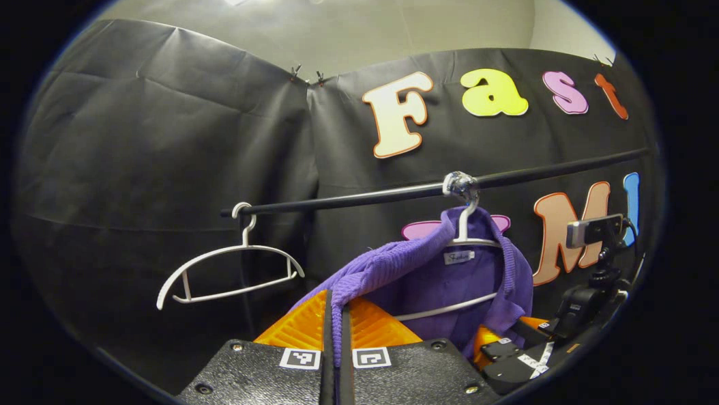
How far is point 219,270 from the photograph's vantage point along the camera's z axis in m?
0.423

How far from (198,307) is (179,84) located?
65.2cm

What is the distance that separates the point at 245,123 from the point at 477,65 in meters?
0.857

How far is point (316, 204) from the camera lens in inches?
12.08

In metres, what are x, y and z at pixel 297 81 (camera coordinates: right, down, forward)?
(-0.266, -0.608, 0.801)

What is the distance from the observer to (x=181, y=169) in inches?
14.40

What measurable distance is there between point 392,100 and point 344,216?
500 millimetres

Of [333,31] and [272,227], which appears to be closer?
[272,227]

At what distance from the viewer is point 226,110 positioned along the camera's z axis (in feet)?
1.601

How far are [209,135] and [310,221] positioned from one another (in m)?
0.473

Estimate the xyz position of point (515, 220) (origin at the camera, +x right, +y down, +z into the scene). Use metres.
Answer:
(0.441, 0.065, 0.499)

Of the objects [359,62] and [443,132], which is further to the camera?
[359,62]

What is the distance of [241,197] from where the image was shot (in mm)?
518

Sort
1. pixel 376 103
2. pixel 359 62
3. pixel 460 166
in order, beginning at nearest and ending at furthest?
pixel 460 166 < pixel 376 103 < pixel 359 62

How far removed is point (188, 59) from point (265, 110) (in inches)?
13.74

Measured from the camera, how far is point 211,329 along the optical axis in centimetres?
35.8

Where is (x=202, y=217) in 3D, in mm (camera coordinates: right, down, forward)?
(-358, 46, 406)

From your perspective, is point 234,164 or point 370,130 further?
point 370,130

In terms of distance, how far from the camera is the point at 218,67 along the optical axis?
17.69 inches

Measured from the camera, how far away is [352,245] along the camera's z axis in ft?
2.347

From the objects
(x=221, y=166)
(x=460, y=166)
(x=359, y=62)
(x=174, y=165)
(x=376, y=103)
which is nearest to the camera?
(x=174, y=165)

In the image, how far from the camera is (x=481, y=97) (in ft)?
1.848

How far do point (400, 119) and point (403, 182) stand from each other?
0.244 meters
